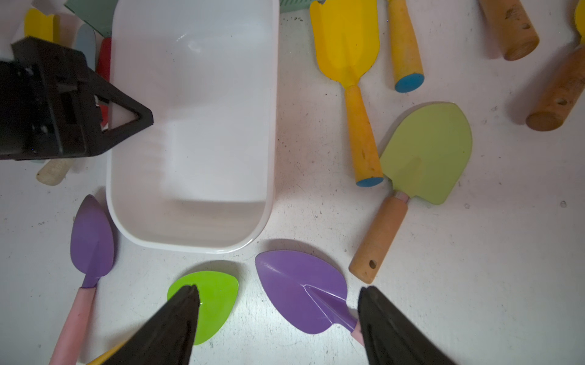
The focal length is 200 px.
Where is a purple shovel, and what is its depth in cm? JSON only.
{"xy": [300, 290], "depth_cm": 22.2}
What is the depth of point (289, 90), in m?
0.251
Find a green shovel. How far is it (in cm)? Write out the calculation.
Location: (205, 303)
Edges: (192, 273), (223, 324)
Span in pixels = √((223 - 192)² + (324 - 273)²) = 60 px
Actual span ≈ 6.6 cm
Depth = focal length · actual span / span in pixels = 200 · 6.6 / 60 = 22.0 cm
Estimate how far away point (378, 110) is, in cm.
23.2
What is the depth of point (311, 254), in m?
0.228
